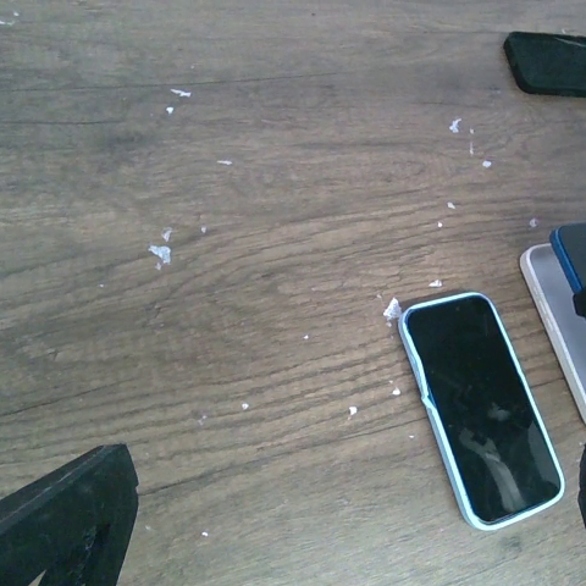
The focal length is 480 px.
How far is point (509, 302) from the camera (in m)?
0.374
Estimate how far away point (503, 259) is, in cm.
38.8
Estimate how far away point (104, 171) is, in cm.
32.9
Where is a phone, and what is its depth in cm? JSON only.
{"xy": [504, 475], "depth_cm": 30.9}
